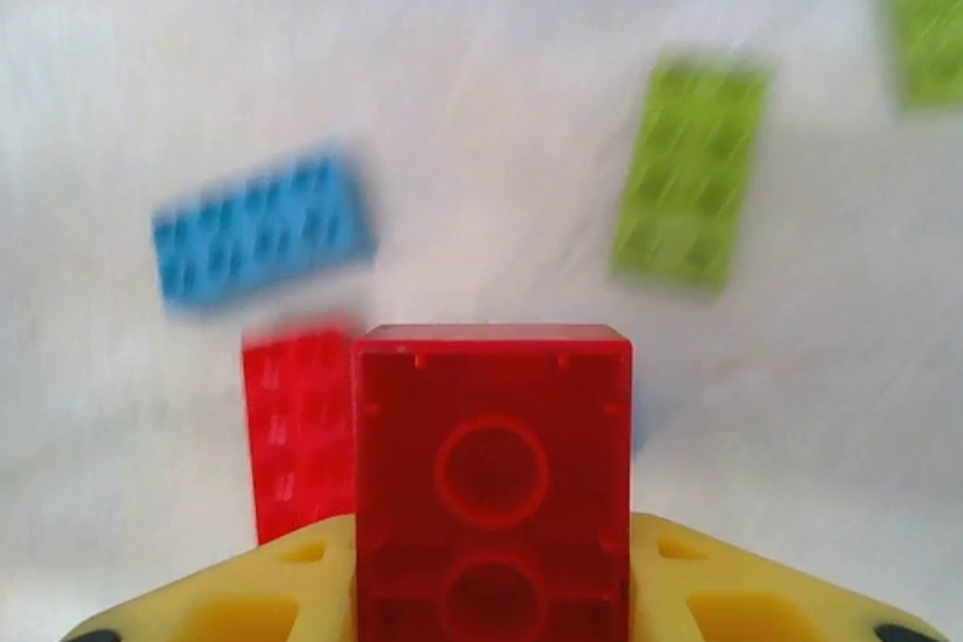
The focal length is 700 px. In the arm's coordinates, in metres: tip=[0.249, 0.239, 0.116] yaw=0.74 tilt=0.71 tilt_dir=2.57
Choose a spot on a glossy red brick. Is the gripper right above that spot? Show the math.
Glossy red brick: pixel (492, 450)
Spot straight below the gripper: (491, 554)
Gap right in the picture ~ 0.004 m
Gap up in the picture ~ 0.014 m
Picture right, in the arm's axes = (cos(yaw), sin(yaw)) = (cos(0.74), sin(0.74)) = (0.738, 0.674)
Picture up, in the arm's axes = (-sin(yaw), cos(yaw)) = (-0.674, 0.738)
Move = gap right * picture right + gap up * picture up = 0.004 * (0.738, 0.674) + 0.014 * (-0.674, 0.738) = (-0.006, 0.013) m
Target = tip + move = (0.249, 0.239) + (-0.006, 0.013) = (0.243, 0.252) m
Length of the move = sqrt((-0.006)**2 + 0.013**2) = 0.014 m
Lined up (within 0.02 m)? 0.014 < 0.02, so yes
